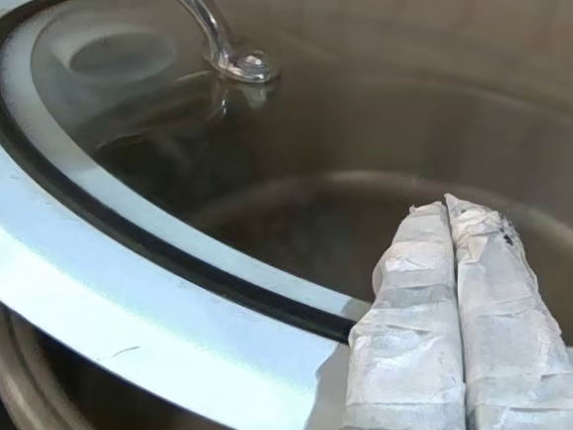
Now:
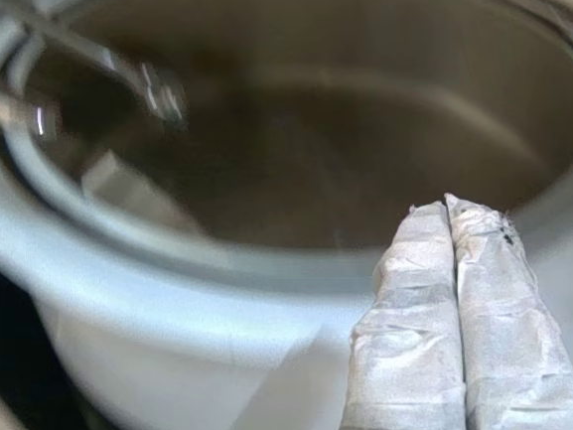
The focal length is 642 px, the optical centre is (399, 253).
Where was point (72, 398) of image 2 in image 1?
out of view
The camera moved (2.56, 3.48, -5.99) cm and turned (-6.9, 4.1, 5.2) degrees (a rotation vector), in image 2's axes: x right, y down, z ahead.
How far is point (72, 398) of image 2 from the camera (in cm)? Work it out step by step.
Same point in image 1: out of view, so can't triangulate
Depth: about 31.3 cm
